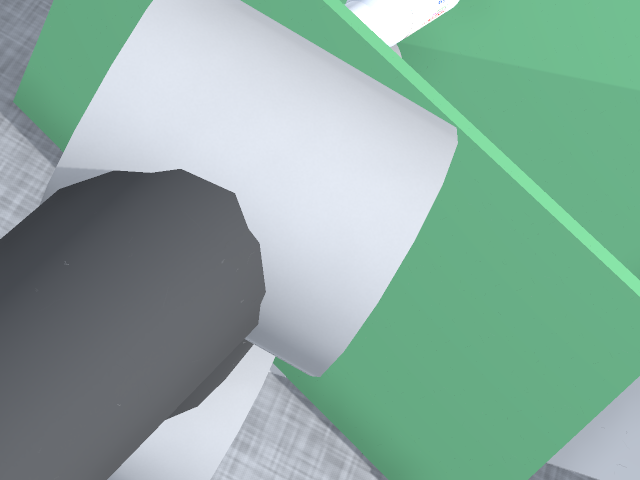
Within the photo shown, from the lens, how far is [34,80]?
0.855m

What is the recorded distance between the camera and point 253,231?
0.385 meters

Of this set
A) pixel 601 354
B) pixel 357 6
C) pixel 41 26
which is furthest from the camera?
pixel 41 26

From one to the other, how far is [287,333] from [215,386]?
12.3 cm

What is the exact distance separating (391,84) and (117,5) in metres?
0.181

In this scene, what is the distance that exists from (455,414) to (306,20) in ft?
0.745

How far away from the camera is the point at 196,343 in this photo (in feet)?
1.235

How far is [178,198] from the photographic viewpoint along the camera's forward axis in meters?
0.378

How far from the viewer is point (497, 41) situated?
95.0cm

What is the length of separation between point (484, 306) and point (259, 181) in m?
0.357

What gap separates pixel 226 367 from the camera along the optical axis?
491 millimetres

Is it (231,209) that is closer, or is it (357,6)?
(231,209)

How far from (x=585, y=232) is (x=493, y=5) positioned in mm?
305

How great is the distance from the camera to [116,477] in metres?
0.545

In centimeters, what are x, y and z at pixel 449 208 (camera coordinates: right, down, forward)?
(6.5, -1.6, 70.9)

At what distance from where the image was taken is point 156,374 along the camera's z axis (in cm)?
36.7

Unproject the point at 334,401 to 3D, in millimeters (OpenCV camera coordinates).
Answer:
(8, 94, 819)

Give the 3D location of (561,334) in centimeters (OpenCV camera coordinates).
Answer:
(12.0, 4.7, 70.1)

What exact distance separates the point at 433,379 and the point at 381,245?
388 millimetres

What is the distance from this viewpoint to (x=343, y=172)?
387 mm

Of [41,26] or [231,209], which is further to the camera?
[41,26]

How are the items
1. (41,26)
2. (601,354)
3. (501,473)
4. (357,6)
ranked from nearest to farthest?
(601,354) < (501,473) < (357,6) < (41,26)
